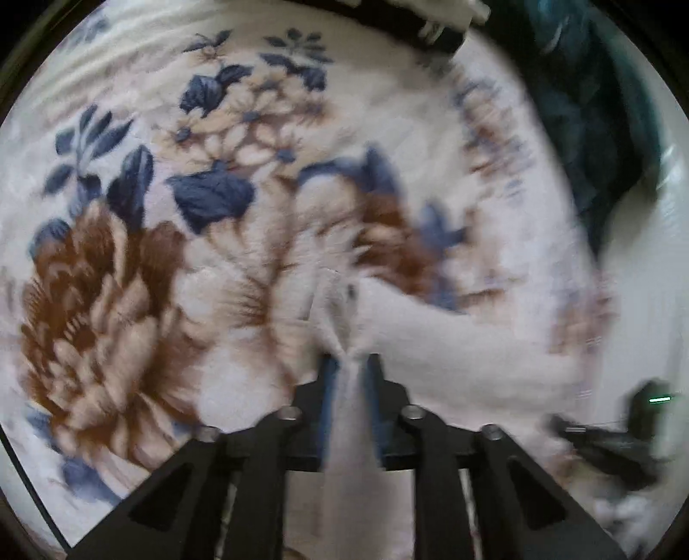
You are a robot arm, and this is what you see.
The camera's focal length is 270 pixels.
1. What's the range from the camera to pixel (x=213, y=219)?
13.2 cm.
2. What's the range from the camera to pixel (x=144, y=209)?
11.1 cm.
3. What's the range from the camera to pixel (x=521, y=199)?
28.4 cm.
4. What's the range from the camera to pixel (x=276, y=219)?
15.1 cm.
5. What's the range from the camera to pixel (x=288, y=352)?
15.2 cm.
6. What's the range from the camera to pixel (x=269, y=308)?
14.8 cm.
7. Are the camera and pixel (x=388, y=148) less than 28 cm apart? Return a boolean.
True
